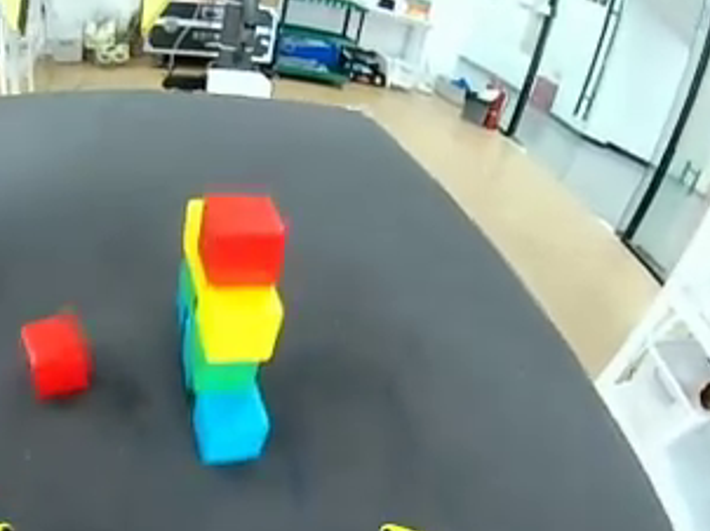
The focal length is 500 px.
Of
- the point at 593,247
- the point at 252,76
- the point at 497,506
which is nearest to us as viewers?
the point at 497,506

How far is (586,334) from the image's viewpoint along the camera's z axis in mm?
2154

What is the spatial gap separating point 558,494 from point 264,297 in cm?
24.0

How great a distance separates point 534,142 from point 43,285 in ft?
15.895

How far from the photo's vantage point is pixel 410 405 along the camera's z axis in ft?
1.023

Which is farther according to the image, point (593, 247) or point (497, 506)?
point (593, 247)

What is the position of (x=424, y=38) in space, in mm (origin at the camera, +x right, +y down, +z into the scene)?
(850, -2367, 4816)

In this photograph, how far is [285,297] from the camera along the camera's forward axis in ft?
1.178

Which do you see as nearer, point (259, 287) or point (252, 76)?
point (259, 287)

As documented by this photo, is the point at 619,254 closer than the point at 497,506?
No

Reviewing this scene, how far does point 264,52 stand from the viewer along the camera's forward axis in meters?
3.635

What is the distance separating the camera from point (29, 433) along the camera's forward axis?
8.01 inches

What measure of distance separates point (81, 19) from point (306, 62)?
6.161 ft

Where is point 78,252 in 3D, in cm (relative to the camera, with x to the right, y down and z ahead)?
(-20.3, -1.5, 33.1)

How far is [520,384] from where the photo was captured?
0.368m

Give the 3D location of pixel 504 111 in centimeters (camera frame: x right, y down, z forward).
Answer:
(159.1, -159.1, 479.7)

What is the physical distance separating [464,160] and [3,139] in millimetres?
3259

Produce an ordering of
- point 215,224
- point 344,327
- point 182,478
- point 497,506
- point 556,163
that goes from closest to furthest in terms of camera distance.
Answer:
point 215,224 < point 182,478 < point 497,506 < point 344,327 < point 556,163

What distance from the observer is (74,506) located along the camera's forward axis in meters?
0.183

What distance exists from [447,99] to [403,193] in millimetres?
4854

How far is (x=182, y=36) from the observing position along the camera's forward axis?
3318 mm

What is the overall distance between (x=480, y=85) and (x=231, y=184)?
17.045ft

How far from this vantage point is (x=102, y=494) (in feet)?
0.636
